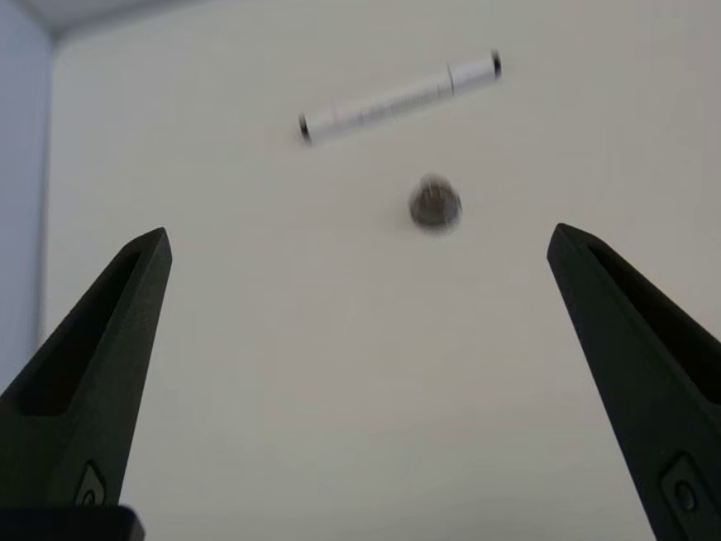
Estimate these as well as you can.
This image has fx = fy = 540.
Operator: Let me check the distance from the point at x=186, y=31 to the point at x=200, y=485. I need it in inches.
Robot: 15.5
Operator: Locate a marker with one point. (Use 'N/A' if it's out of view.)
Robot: x=399, y=98
